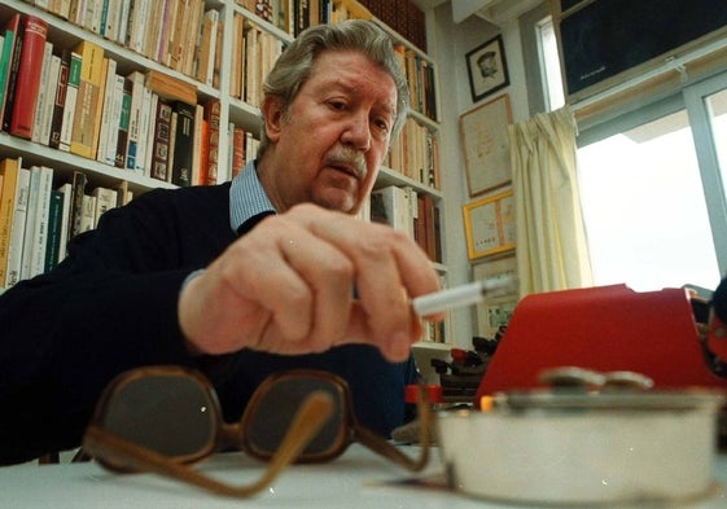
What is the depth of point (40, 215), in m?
1.219
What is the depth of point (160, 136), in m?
1.474
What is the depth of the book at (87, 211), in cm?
131.4
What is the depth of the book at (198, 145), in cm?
154.7
